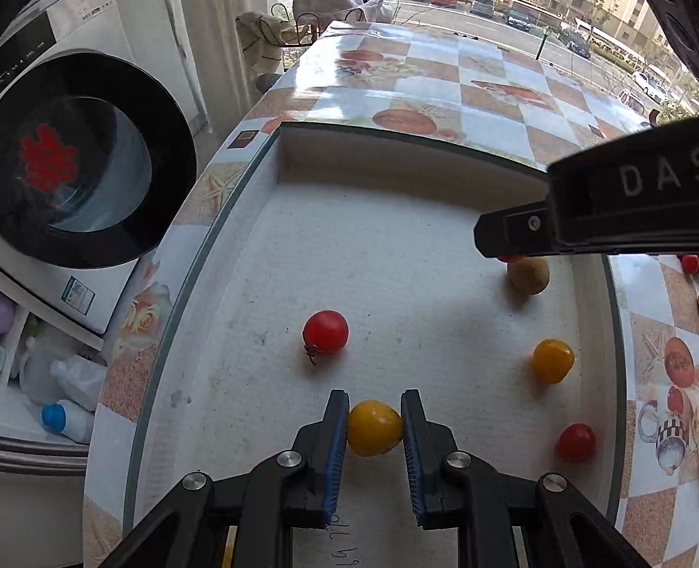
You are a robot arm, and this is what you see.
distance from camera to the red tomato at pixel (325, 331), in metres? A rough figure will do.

0.13

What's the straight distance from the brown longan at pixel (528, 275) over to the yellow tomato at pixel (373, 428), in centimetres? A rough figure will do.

11

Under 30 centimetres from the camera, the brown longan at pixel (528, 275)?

Yes

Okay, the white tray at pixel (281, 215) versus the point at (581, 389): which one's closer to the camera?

point at (581, 389)

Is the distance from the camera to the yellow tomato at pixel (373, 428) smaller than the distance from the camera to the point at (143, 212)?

Yes

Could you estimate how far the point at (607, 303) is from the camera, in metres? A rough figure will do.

0.13

